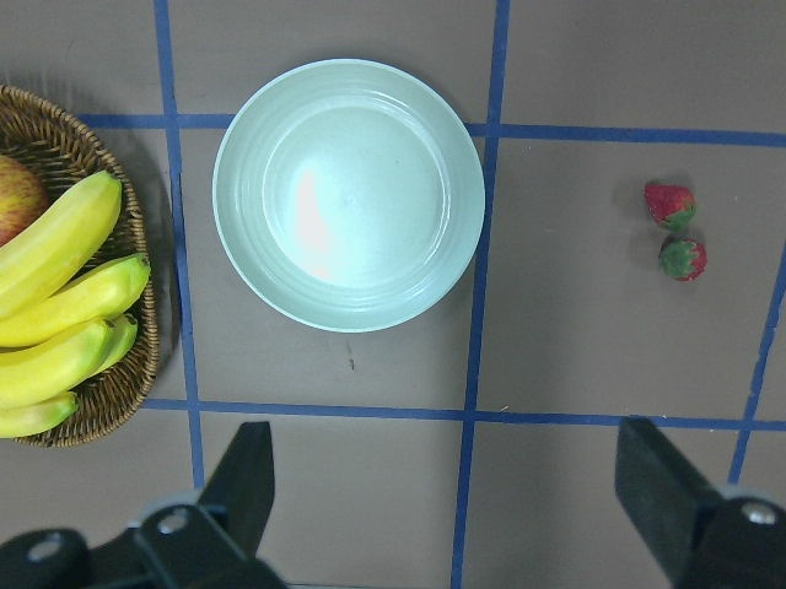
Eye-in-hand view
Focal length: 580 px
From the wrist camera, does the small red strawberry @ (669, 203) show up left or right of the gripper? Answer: Right.
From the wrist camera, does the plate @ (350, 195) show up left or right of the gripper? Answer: Left.
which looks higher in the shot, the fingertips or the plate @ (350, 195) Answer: The plate @ (350, 195).
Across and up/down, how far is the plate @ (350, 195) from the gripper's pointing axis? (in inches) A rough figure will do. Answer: Left 2 inches; up 2 inches.
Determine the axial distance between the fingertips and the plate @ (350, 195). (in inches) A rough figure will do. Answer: Approx. 11 inches.
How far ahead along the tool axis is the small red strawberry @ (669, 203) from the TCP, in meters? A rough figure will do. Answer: Approx. 0.27 meters.
